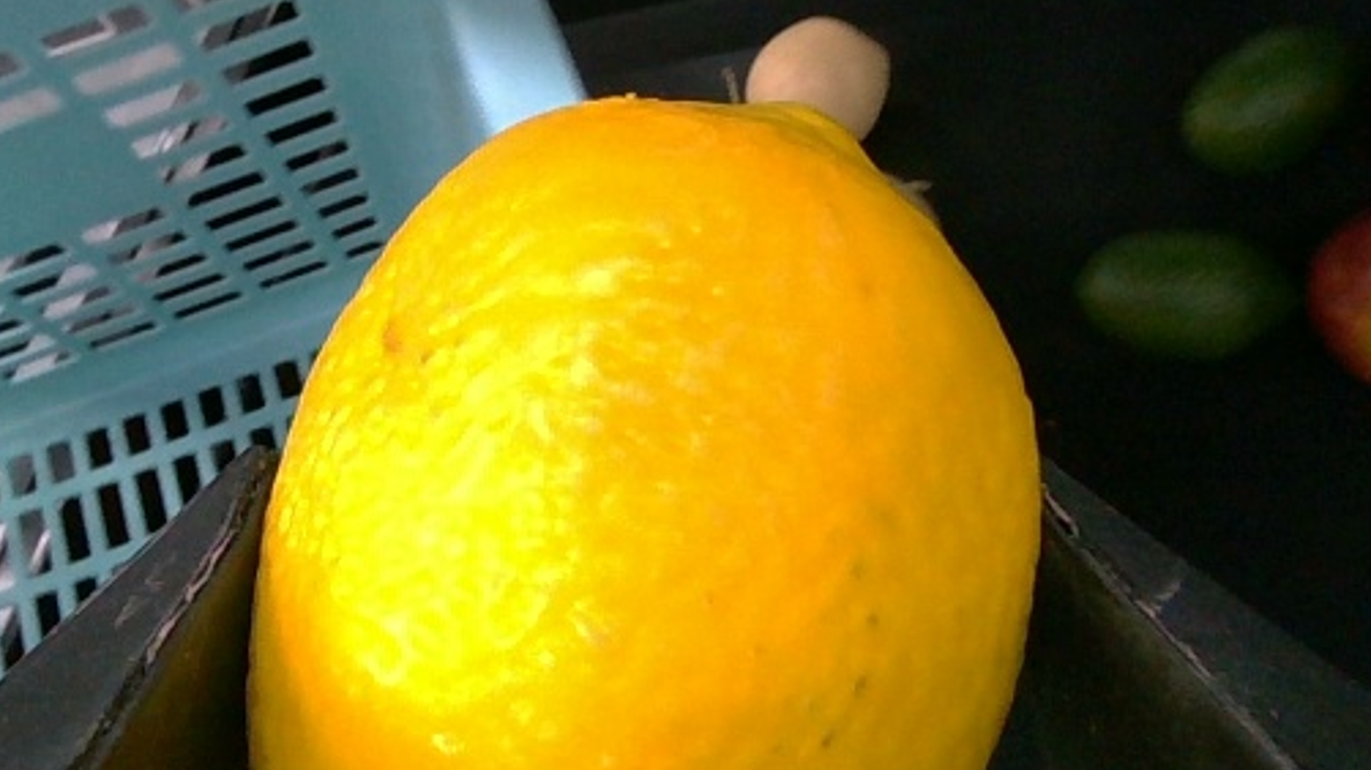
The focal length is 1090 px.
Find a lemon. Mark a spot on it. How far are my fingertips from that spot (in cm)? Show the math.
Where the fingertips would meet: pixel (623, 490), depth ≈ 10.0 cm
Lemon: pixel (648, 509), depth ≈ 6.6 cm
Forward = object depth − fingertip depth = 6.6 − 10.0 = -3.4 cm
Right of the fingertips ≈ -0.1 cm
Down from the fingertips ≈ -0.7 cm
Straight-line distance = √(forward² + right² + down²) = √((-3.4)² + (-0.1)² + (-0.7)²) = 3.5 cm
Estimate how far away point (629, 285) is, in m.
0.071
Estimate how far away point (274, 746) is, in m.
0.075
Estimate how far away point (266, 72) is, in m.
0.261
